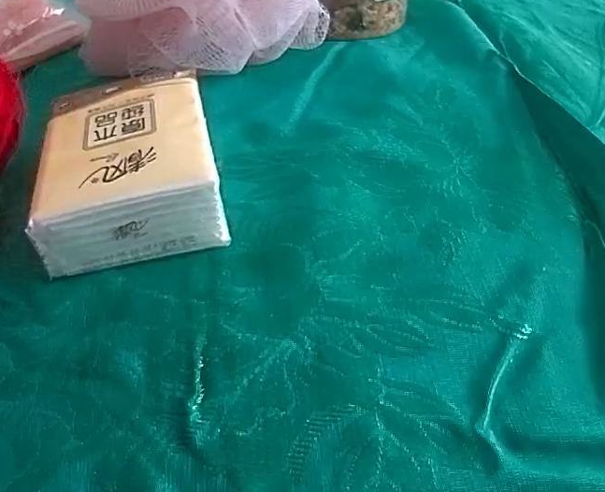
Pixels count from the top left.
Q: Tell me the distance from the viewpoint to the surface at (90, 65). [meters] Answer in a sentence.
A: The z-distance from the camera to the surface at (90, 65) is 0.237m.
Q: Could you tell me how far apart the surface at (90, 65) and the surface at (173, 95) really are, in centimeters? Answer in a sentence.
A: Between the surface at (90, 65) and the surface at (173, 95), the distance is 8.3cm.
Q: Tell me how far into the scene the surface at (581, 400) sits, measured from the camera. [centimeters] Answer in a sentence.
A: The depth of the surface at (581, 400) is 12.8cm.
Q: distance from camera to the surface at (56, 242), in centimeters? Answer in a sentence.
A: Relative to the camera, the surface at (56, 242) sits at a depth of 14.9cm.
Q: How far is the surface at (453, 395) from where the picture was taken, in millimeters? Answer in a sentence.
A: The camera sees the surface at (453, 395) at a depth of 131mm.
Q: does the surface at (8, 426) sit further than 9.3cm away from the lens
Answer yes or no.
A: yes
